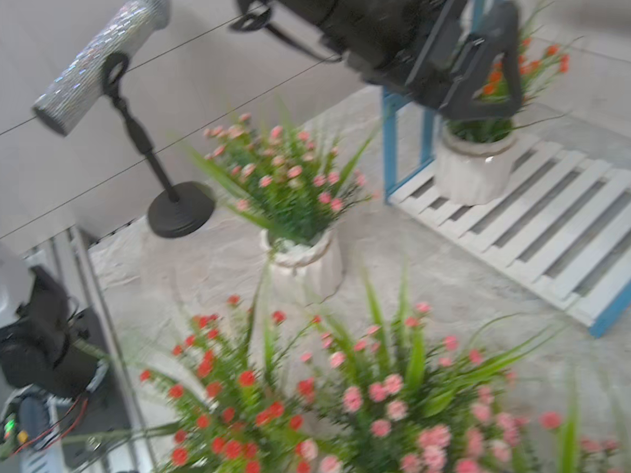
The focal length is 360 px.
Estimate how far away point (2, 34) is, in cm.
48.4
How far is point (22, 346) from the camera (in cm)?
34.0
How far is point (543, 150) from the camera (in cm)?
53.0
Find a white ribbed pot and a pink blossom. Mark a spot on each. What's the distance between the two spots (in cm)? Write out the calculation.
White ribbed pot: pixel (472, 166), depth ≈ 43.8 cm
Pink blossom: pixel (379, 428), depth ≈ 21.4 cm
Gap across the image ≈ 25.9 cm
Depth gap = 43.8 − 21.4 = 22.4 cm
Straight-line distance = √(gap across the image² + depth gap²) = √(25.9² + 22.4²) = 34.2 cm
